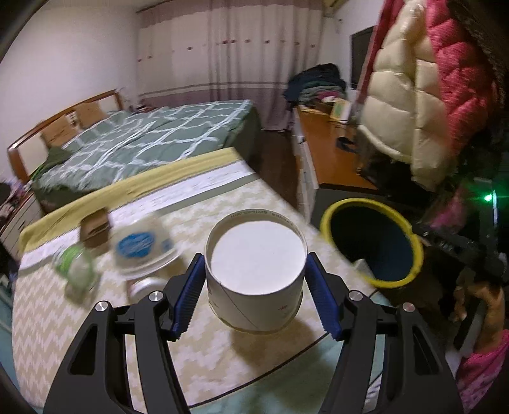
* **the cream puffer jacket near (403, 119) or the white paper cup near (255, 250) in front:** the white paper cup
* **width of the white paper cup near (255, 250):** 4.9 cm
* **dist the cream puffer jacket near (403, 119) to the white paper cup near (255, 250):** 48.1 cm
